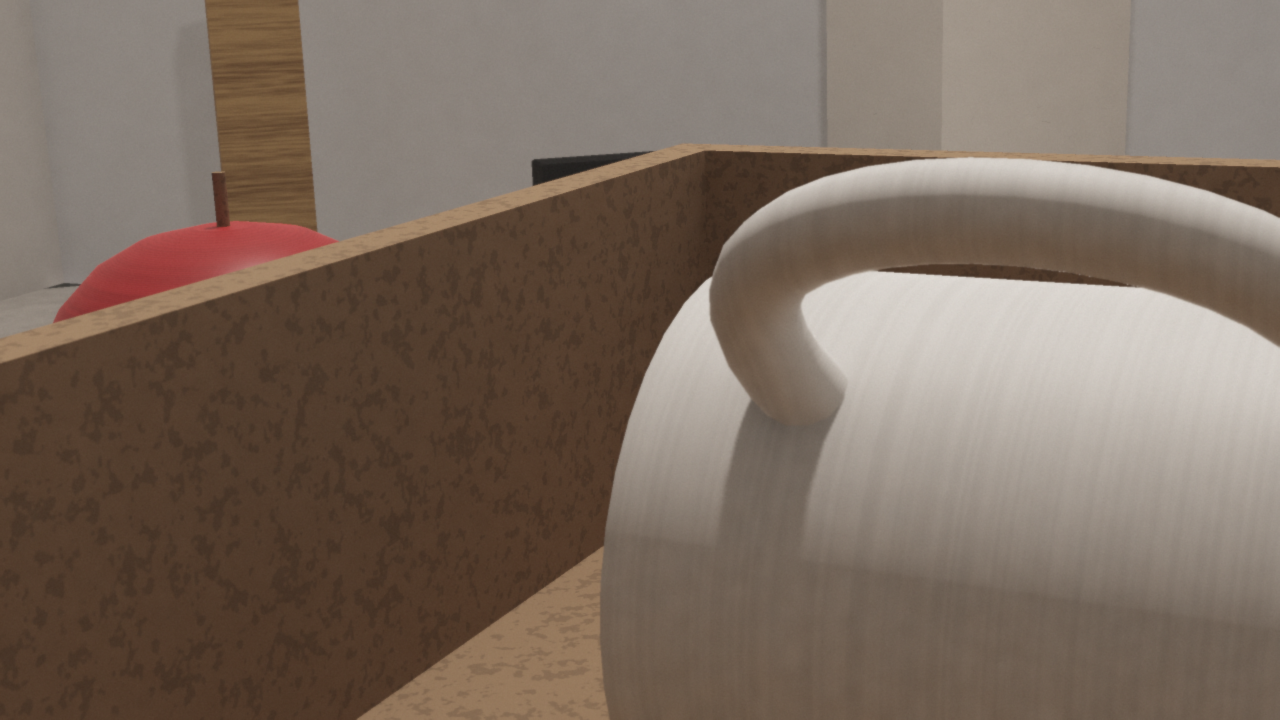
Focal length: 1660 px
point (843, 565) vs point (689, 31) farther: point (689, 31)
far object point (427, 58) vs point (133, 634): point (427, 58)
farther of point (181, 332) and point (1030, 275): point (1030, 275)
point (531, 433) camera depth: 30.0cm
distance between point (427, 58) and point (133, 634): 377.9cm
dist point (181, 332) to point (843, 565): 9.4cm
3D distance between point (531, 433) and point (689, 31): 340.5cm
